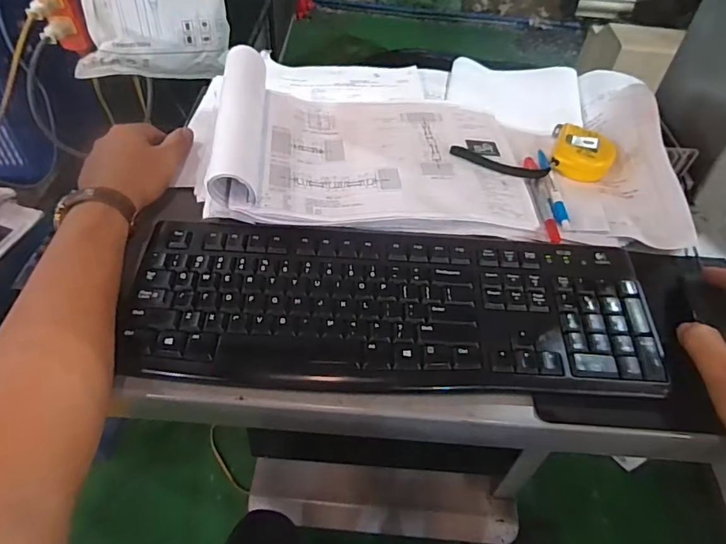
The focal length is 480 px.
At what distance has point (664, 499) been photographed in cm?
127.5

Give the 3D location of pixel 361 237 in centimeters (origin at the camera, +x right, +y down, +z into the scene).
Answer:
(-0.2, -3.2, 44.5)

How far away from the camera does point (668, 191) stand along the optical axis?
496mm

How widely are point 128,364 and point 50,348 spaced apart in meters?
0.059

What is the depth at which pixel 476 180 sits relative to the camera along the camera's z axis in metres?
0.492

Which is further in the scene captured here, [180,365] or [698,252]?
[698,252]

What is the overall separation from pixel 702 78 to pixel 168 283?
24.54 inches

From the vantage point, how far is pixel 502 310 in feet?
1.341

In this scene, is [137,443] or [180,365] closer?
[180,365]

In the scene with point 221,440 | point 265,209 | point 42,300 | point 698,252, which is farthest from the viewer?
point 221,440

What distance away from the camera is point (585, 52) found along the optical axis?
1.554 m

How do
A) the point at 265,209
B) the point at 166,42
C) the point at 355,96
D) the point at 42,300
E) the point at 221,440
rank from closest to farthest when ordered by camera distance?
the point at 42,300
the point at 265,209
the point at 355,96
the point at 166,42
the point at 221,440

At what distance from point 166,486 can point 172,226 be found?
41.05 inches

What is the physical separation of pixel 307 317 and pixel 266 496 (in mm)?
970

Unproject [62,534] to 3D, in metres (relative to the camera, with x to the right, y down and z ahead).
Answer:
(-0.188, 0.164, 0.302)

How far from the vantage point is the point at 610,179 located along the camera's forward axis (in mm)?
549

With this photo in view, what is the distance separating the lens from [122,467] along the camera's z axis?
3.937ft

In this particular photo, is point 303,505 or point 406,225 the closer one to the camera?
point 406,225

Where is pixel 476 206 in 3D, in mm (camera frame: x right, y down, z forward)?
(110, -63, 466)

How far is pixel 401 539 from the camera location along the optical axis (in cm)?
121.3

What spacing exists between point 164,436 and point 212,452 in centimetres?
14.9

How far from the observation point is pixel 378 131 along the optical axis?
0.536 meters

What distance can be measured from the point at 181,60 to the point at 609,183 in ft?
1.987
